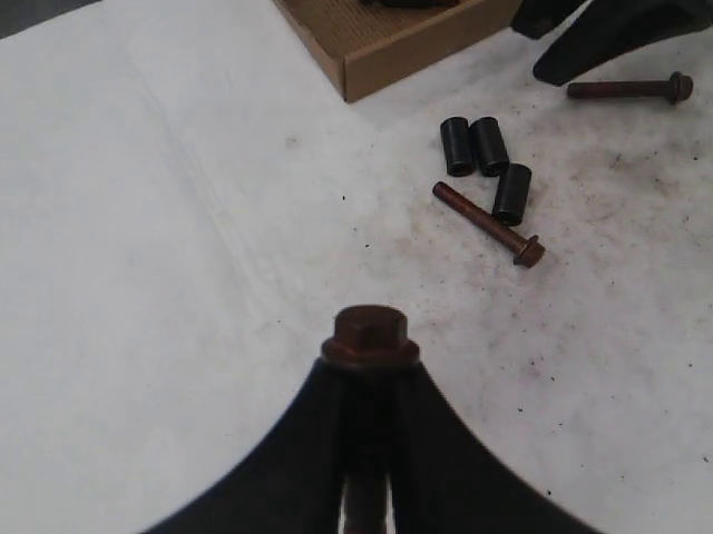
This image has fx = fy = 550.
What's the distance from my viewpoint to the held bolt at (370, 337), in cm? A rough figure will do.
10 centimetres.

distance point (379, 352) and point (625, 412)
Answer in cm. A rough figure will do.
22 centimetres.

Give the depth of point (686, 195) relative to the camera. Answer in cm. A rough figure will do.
33 centimetres.

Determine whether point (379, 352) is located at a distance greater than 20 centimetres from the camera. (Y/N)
N.

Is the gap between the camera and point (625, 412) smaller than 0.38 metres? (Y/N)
Y.

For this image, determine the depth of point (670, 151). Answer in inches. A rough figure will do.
13 inches.

